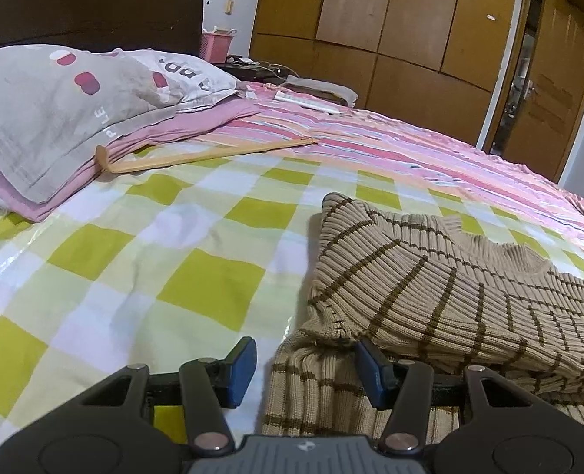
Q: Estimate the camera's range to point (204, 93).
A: Looks like 569 millimetres.
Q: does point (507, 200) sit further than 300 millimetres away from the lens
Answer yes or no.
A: Yes.
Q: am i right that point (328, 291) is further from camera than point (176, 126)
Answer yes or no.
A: No.
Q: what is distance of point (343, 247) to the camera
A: 211 millimetres, roughly.
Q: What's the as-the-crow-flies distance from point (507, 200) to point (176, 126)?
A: They're about 624 millimetres apart.
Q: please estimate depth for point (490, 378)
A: 78 millimetres.
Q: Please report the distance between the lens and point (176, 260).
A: Point (176, 260) sits about 214 millimetres away.
